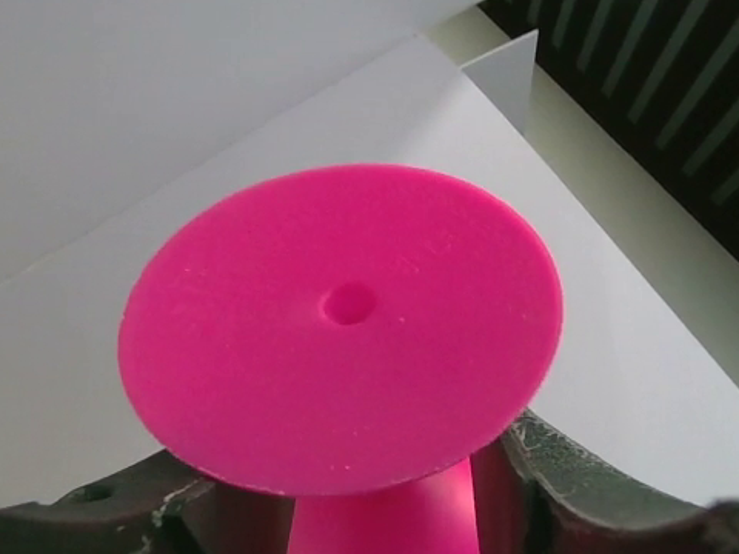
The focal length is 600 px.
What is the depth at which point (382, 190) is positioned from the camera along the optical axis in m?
0.111

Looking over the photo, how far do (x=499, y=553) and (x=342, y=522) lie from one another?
5.9 centimetres

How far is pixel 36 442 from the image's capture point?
71.9cm

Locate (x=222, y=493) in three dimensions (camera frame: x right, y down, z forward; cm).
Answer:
(-2.0, 2.9, 8.2)

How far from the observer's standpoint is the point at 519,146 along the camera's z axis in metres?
0.825

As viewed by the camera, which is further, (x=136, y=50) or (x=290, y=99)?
(x=290, y=99)

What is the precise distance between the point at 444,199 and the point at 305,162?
2.459ft

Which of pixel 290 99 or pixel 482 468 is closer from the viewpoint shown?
pixel 482 468

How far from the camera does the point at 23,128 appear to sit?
0.648 meters

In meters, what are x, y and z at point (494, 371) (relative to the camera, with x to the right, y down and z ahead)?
(0.019, 0.014, 0.087)

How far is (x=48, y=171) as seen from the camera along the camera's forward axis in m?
0.709

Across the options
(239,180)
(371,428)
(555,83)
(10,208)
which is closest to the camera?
(371,428)

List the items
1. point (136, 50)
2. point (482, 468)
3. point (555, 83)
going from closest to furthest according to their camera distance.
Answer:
point (482, 468)
point (136, 50)
point (555, 83)

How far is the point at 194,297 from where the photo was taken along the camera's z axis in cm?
10.2

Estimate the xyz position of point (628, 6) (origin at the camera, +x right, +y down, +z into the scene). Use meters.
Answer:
(0.884, -0.922, 1.963)

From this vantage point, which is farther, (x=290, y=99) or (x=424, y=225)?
(x=290, y=99)

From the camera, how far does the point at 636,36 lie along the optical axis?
198.4 cm

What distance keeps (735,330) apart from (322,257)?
2.274 m

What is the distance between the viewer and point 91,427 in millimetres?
722

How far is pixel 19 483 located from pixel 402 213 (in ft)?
2.483

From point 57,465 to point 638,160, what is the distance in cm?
218.4

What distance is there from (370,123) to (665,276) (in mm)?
1615

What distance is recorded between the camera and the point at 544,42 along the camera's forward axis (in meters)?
2.415
